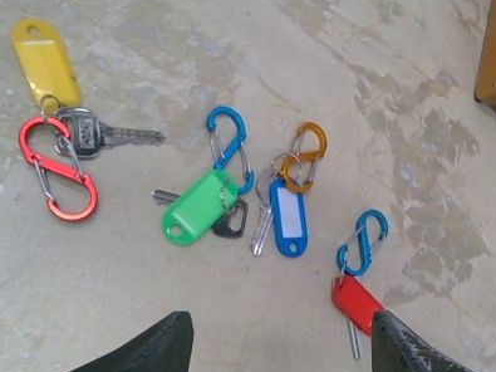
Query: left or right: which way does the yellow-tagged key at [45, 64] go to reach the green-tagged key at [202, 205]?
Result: right
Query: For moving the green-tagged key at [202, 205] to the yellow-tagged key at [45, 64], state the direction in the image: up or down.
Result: up
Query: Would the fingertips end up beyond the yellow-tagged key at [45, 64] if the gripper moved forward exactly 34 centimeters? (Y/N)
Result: Y
